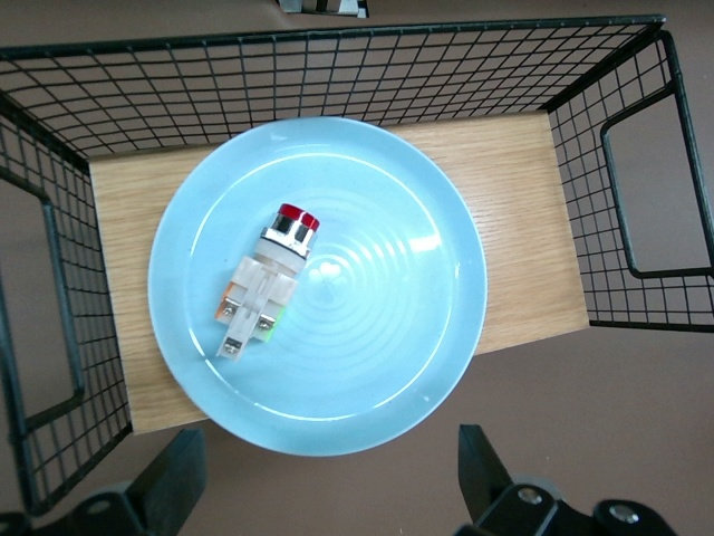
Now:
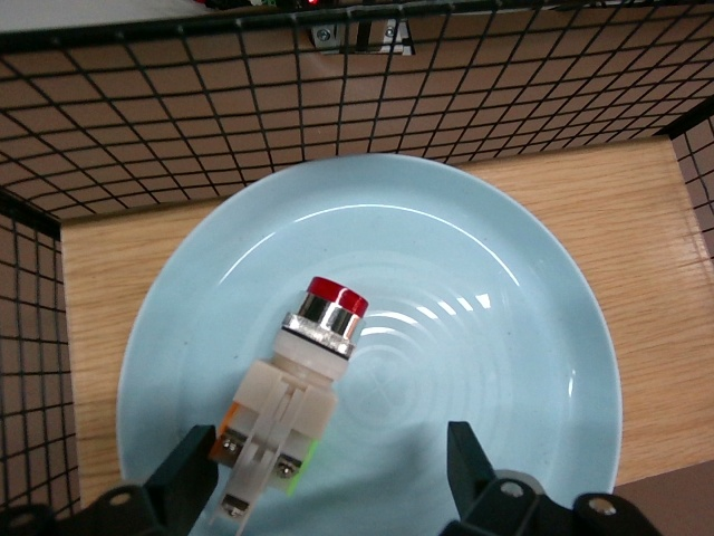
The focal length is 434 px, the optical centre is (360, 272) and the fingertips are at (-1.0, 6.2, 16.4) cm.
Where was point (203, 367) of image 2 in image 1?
[203, 267]
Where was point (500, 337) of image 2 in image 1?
[412, 252]
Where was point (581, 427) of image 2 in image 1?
[462, 313]
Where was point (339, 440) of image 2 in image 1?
[298, 316]
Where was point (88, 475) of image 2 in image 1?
[124, 338]
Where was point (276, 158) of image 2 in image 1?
[254, 117]
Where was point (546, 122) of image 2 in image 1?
[451, 98]
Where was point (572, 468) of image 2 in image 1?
[453, 340]
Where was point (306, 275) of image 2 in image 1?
[276, 203]
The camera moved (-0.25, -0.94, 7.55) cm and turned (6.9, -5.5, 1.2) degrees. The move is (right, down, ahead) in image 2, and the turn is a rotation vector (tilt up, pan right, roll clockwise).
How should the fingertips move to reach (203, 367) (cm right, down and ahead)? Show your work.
Same point in image 1: (203, 267)
Lens distortion: small
With the camera's turn undone = (203, 267) rotated by (-6.9, 5.5, -1.2) degrees = (248, 322)
Disparity in x = 248 - 203 = 45 px
Pixels from centre = 248 - 360 = -112 px
Depth = (focal length * move right - pixels from centre * move ahead) / disparity = (434 * (-0.25) - (-112) * 7.55) / 45 = (-108.5 - (-845.6)) / 45 = 737.1 / 45 = 16.4 cm
Right of the camera = (x - centre x) * depth / focal length = (203 - 360) * 16.4 / 434 = -5.9 cm
Down from the camera = (y - centre y) * depth / focal length = (367 - 272) * 16.4 / 434 = 3.6 cm
Offset = (right, down, depth) - fingertips = (-5.9, 3.6, 16.4) - (-1.0, 6.2, 16.4) = (-4.9, -2.6, 0.0) cm
Is that point where the fingertips would close? no
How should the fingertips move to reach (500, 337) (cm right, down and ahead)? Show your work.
Same point in image 1: (412, 252)
Lens distortion: small
With the camera's turn undone = (412, 252) rotated by (-6.9, 5.5, -1.2) degrees = (455, 303)
Disparity in x = 455 - 500 = -45 px
Pixels from centre = 455 - 360 = 95 px
Depth = (focal length * move right - pixels from centre * move ahead) / disparity = (434 * (-0.25) - 95 * 7.55) / (-45) = (-108.5 - 717.25) / (-45) = -825.75 / (-45) = 18.4 cm
Right of the camera = (x - centre x) * depth / focal length = (500 - 360) * 18.4 / 434 = 5.9 cm
Down from the camera = (y - centre y) * depth / focal length = (337 - 272) * 18.4 / 434 = 2.8 cm
Offset = (right, down, depth) - fingertips = (5.9, 2.8, 18.4) - (-1.0, 6.2, 16.4) = (6.9, -3.4, 2.0) cm
Is that point where the fingertips would close? no
